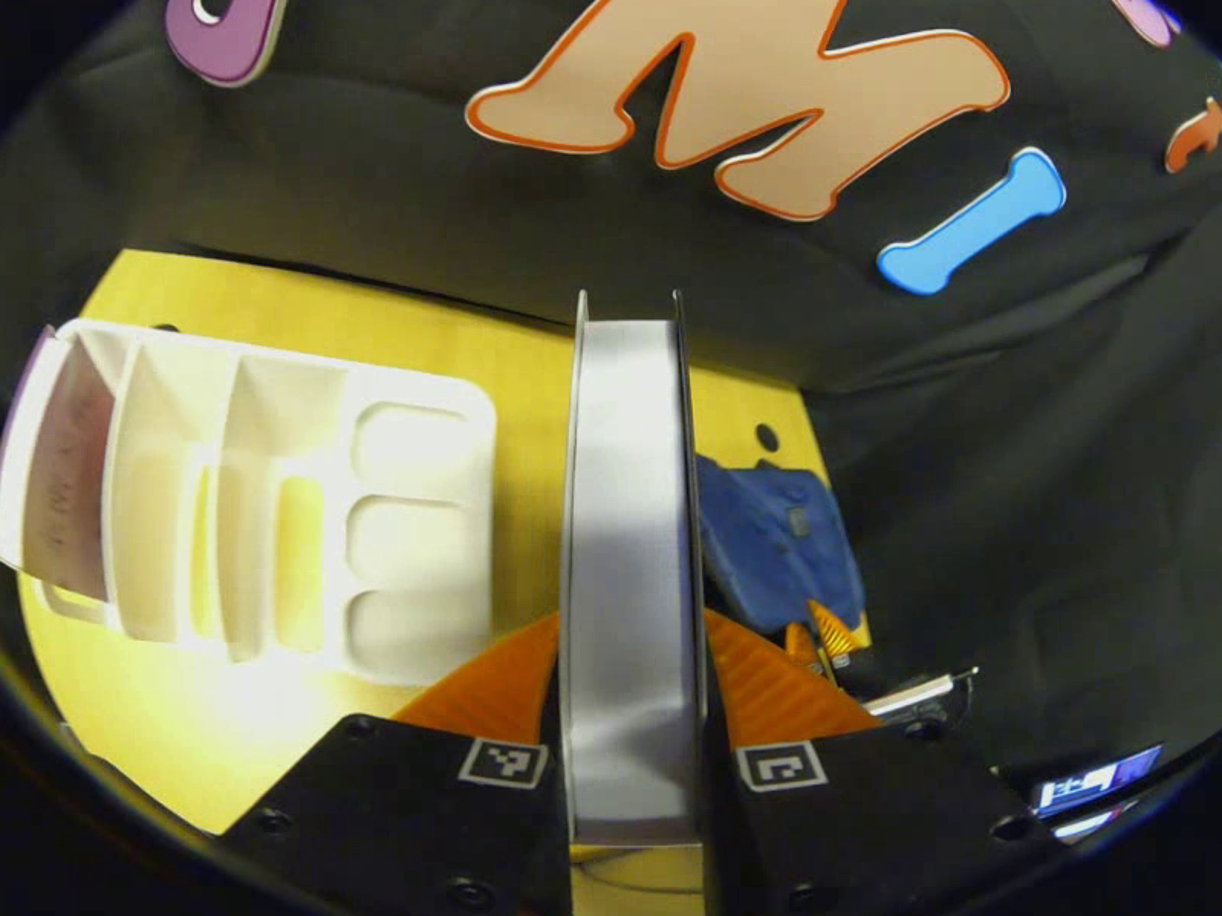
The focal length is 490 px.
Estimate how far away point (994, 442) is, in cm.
56.1
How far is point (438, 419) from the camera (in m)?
0.31
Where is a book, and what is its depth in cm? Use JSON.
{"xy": [632, 577], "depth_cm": 10.0}
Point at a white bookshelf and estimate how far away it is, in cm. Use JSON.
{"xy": [259, 502], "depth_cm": 33.5}
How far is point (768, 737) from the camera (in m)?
0.07
